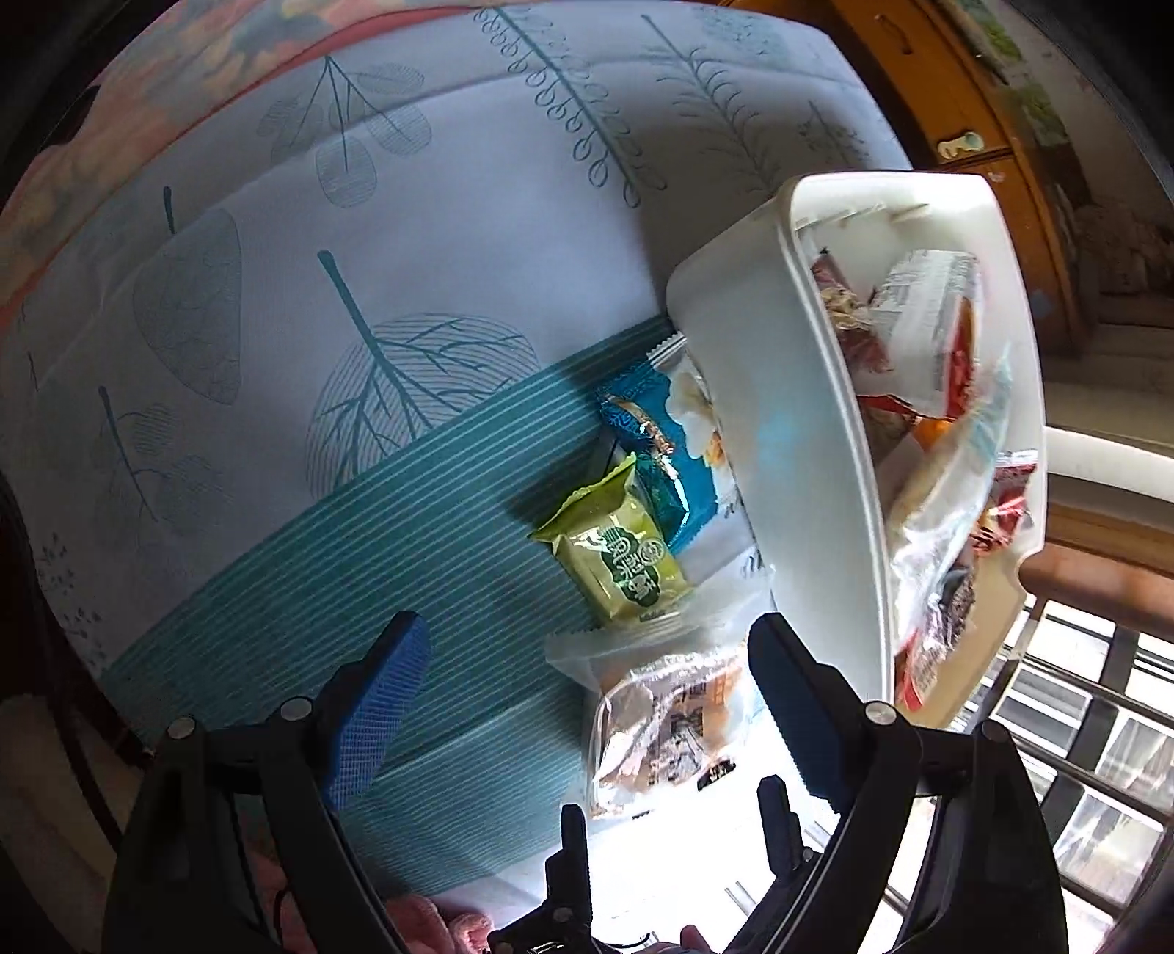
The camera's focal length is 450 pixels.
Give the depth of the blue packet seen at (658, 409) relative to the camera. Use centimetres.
17.5

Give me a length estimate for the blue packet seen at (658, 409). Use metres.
0.072

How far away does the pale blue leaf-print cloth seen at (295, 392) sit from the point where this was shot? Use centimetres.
14.8

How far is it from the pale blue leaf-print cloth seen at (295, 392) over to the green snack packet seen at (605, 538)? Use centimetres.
13.7

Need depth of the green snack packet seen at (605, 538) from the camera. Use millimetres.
175

